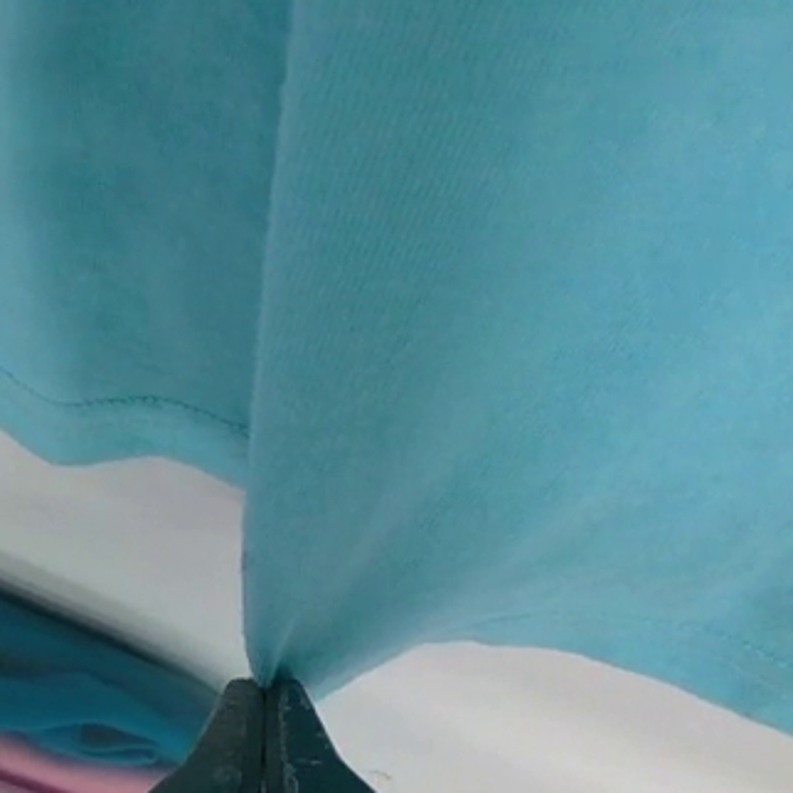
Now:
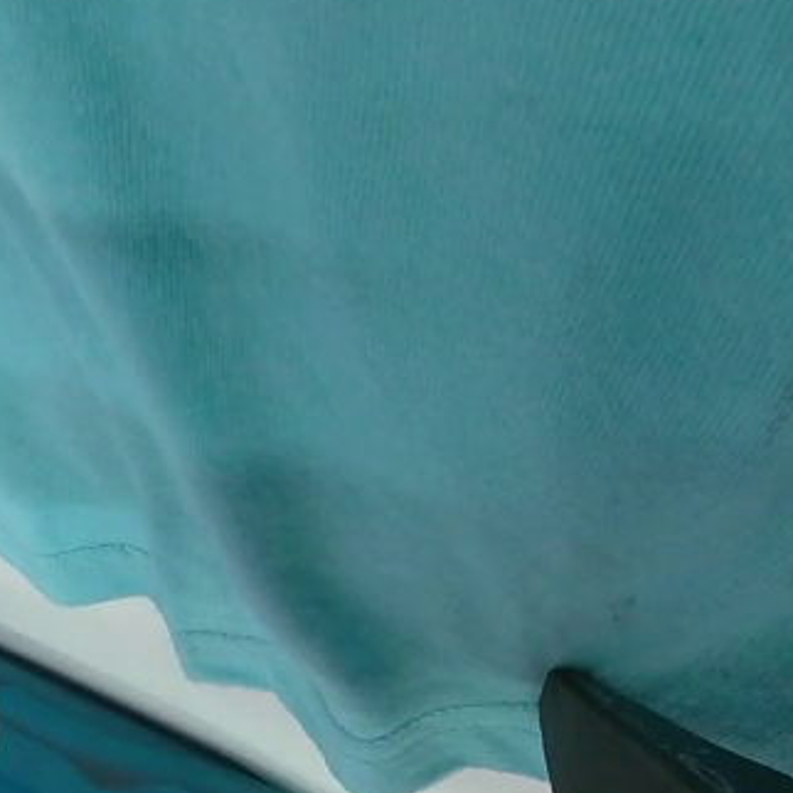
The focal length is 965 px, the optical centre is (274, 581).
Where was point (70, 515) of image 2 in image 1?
[113, 361]
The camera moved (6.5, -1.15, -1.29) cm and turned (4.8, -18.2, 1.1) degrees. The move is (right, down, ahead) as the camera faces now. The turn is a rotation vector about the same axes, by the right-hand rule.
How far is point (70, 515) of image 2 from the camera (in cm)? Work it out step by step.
Same point in image 1: (113, 361)
Lens distortion: small
With the camera's turn undone = (113, 361) rotated by (-4.8, 18.2, -1.1) degrees = (419, 446)
Disparity in x = 419 - 70 = 349 px
Pixels from centre = 419 - 274 = 145 px
Depth = (focal length * move right - pixels from centre * move ahead) / disparity = (965 * 6.5 - 145 * (-1.29)) / 349 = (6272.5 - (-187.05)) / 349 = 6459.55 / 349 = 18.5 cm
